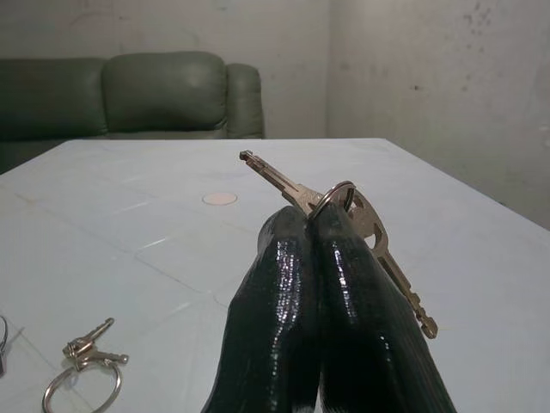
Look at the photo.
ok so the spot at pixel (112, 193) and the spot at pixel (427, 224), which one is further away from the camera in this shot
the spot at pixel (112, 193)

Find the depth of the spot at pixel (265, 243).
about 7.7 cm

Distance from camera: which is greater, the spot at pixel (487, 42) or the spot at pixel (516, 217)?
the spot at pixel (487, 42)

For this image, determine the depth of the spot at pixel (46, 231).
about 38.6 cm

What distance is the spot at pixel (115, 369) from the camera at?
about 21.1 cm

